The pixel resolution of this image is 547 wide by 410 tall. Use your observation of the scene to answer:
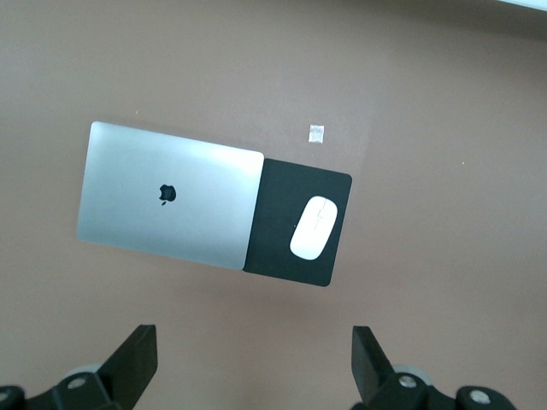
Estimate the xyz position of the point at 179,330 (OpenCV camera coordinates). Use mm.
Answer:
(-178, 224, 604)

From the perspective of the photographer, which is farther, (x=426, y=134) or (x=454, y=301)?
(x=454, y=301)

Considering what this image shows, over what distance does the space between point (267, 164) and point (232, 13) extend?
25.4 cm

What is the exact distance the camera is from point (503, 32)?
1.788 ft

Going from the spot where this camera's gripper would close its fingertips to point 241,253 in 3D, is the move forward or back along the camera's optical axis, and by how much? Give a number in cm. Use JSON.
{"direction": "forward", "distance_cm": 40.7}

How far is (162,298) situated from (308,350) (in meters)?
0.283

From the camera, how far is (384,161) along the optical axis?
57.2 centimetres

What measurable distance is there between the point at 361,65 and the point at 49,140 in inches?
21.54

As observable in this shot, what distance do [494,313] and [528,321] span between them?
6.6 centimetres

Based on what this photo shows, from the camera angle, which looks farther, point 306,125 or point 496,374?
point 496,374

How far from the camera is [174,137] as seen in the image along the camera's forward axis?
0.548m

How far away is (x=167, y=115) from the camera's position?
560mm

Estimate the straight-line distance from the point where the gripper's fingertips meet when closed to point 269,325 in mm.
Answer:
466

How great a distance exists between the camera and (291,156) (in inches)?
22.43

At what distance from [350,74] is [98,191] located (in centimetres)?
46.8

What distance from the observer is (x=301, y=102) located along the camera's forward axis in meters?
0.559

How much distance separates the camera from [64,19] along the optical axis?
0.541 m

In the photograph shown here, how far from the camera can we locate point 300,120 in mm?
562

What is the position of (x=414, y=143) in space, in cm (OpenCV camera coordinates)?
(23.9, -11.2, 56.8)

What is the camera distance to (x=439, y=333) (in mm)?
610

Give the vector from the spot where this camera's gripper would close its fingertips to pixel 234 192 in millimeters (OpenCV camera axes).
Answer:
(-59, -89, 394)

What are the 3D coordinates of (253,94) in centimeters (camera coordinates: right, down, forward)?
(-3.8, -19.3, 55.7)

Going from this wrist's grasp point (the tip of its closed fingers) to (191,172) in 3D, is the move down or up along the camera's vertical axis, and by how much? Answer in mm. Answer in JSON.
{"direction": "up", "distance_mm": 122}

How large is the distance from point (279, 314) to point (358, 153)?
0.321m
